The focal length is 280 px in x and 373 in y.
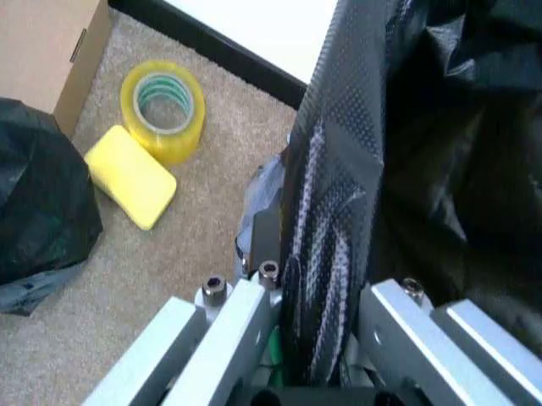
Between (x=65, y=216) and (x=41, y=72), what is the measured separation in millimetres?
174

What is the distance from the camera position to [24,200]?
0.245m

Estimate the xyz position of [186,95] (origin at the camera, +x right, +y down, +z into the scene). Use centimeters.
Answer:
(-13.0, -13.1, 43.3)

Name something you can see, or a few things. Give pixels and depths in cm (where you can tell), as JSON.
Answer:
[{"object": "yellow sponge", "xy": [131, 176], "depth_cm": 37.7}, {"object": "bag", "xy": [326, 221]}, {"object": "tape roll", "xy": [164, 110], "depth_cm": 44.5}]

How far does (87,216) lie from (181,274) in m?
0.129

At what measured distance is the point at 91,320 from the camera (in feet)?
1.101

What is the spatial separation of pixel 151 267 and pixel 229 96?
0.262 metres

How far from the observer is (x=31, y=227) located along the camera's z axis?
25.7 cm

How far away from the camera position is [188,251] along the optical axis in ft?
1.306

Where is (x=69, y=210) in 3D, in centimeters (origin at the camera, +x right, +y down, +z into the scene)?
(-20.8, 0.4, 28.3)

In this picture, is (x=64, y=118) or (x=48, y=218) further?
(x=64, y=118)

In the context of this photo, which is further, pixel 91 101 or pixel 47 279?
pixel 91 101

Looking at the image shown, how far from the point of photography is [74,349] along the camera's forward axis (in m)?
0.321

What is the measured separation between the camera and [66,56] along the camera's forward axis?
1.207 feet

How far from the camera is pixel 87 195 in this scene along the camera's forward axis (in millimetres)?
301

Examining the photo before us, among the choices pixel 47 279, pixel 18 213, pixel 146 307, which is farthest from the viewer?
pixel 146 307

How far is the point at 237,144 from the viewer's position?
18.83 inches

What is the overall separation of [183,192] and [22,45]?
0.802 feet
